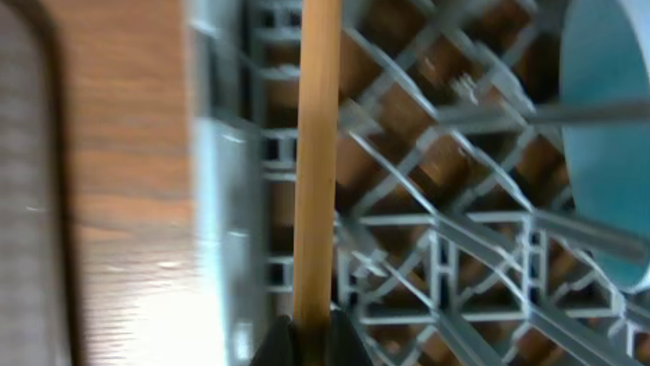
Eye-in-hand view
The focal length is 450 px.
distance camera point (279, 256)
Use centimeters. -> 24.1 cm
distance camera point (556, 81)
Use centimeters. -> 24.8 cm
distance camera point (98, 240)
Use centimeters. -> 24.9 cm
